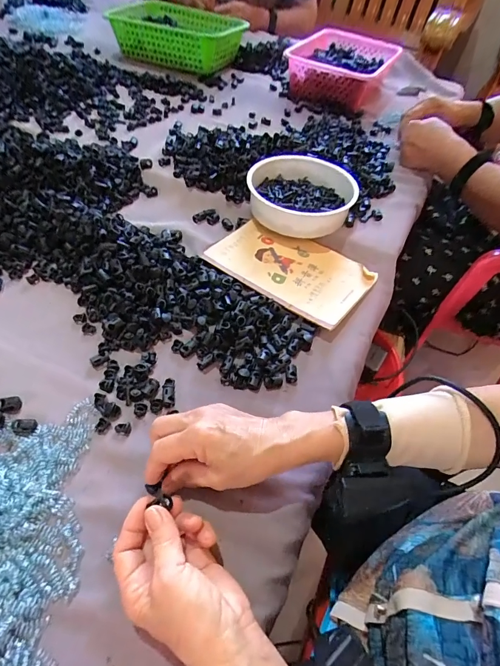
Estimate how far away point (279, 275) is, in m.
0.505
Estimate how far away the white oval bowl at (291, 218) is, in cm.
57.1
